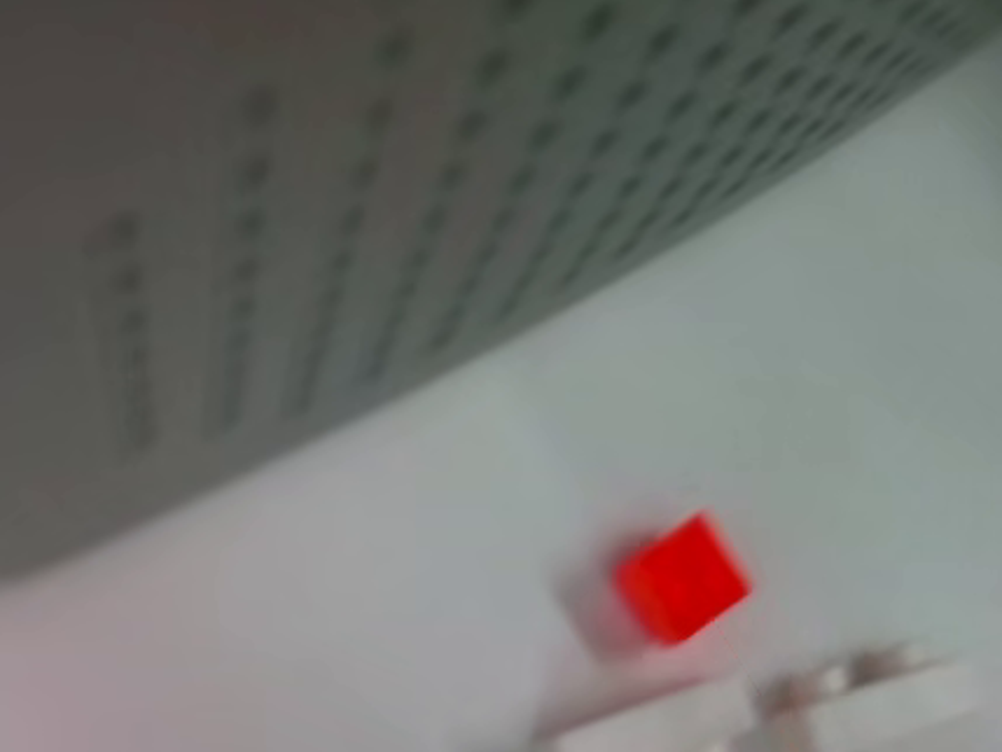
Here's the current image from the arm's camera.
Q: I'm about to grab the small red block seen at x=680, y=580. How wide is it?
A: 19 mm.
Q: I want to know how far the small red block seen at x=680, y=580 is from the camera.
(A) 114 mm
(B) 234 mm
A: (B) 234 mm
